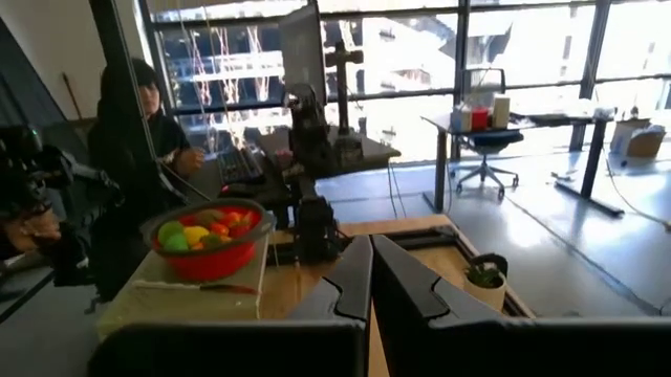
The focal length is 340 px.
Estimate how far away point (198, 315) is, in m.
0.492
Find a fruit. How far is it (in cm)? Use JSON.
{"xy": [171, 228], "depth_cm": 57.5}
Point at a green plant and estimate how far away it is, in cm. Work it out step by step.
Location: (483, 275)
Opposite edges: (467, 276), (500, 276)
Apparent size = 500 - 467 = 33 px
Real size ≈ 6.4 cm
Distance = focal length · real size / apparent size = 340 · 6.4 / 33 = 65.9 cm
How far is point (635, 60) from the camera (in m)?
4.062
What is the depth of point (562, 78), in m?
4.075
